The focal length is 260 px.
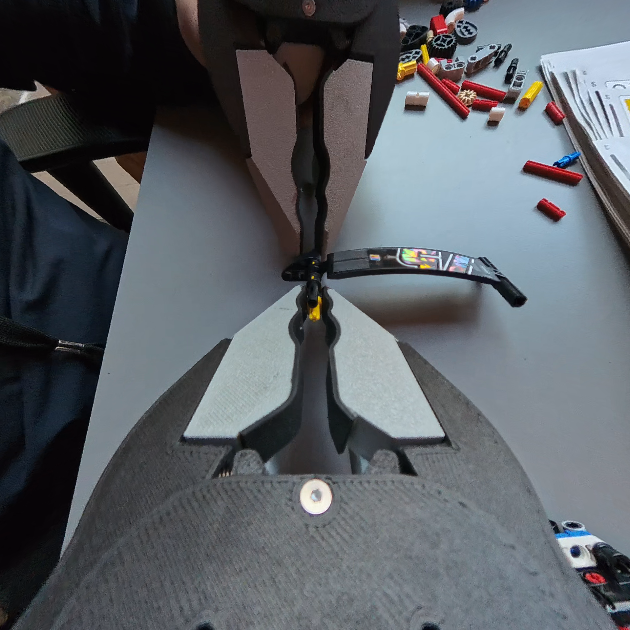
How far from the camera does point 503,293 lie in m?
0.132

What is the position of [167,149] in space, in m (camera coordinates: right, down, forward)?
(-0.130, -0.145, 0.232)

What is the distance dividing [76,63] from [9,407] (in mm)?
281

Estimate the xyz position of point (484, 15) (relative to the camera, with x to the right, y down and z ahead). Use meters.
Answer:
(0.138, -0.243, 0.215)

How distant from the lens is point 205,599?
3.8 cm

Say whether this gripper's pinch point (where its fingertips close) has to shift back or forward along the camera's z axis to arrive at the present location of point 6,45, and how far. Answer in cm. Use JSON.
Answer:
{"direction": "forward", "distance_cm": 5.3}

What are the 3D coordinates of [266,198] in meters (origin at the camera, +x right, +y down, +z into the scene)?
(-0.026, -0.063, 0.143)

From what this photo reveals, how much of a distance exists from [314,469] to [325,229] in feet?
0.431

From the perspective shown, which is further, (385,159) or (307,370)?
(385,159)

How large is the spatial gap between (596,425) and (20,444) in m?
0.340

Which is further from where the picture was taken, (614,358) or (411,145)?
(411,145)

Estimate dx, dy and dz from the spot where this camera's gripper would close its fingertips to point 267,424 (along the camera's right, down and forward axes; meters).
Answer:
(-0.012, 0.042, -0.086)

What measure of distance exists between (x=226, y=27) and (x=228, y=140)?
0.121m

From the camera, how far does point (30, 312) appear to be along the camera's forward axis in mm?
186

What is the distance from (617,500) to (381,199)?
0.195 metres

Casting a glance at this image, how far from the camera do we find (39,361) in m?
0.187

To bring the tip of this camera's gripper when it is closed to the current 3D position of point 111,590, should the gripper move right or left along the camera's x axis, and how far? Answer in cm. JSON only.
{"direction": "left", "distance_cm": 3.0}

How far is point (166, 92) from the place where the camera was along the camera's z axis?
0.804 feet

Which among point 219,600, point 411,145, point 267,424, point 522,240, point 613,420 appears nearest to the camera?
point 219,600

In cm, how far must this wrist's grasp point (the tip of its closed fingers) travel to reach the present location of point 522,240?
12.8

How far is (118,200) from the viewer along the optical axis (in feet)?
1.245

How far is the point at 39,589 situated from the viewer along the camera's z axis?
0.207 m

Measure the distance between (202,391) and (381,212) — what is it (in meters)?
0.158

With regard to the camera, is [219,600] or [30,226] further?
[30,226]

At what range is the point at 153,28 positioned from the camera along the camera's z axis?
0.204 metres

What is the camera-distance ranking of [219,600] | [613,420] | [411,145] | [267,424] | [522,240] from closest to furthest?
[219,600]
[267,424]
[613,420]
[522,240]
[411,145]

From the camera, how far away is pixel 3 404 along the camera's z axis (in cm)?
17.4
